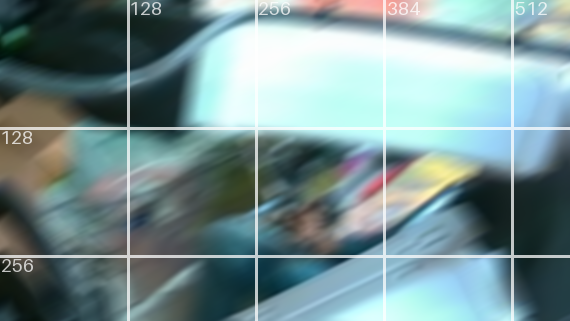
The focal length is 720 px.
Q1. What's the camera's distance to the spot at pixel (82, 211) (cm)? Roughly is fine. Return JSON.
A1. {"estimate_cm": 283}

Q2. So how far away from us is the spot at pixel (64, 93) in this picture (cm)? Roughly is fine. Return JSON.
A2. {"estimate_cm": 30}

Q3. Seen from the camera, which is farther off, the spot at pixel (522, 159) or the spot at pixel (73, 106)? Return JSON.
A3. {"estimate": "spot at pixel (522, 159)"}

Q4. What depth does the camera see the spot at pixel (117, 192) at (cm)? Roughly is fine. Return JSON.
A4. {"estimate_cm": 282}

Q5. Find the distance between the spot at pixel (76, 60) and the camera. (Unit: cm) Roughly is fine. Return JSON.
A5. {"estimate_cm": 30}

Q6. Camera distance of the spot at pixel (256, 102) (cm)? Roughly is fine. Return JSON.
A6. {"estimate_cm": 34}

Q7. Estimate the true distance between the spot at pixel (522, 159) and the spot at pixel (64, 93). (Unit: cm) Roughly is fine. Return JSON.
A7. {"estimate_cm": 22}

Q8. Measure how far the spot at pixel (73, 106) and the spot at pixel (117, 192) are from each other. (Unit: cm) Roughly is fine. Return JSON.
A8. {"estimate_cm": 258}

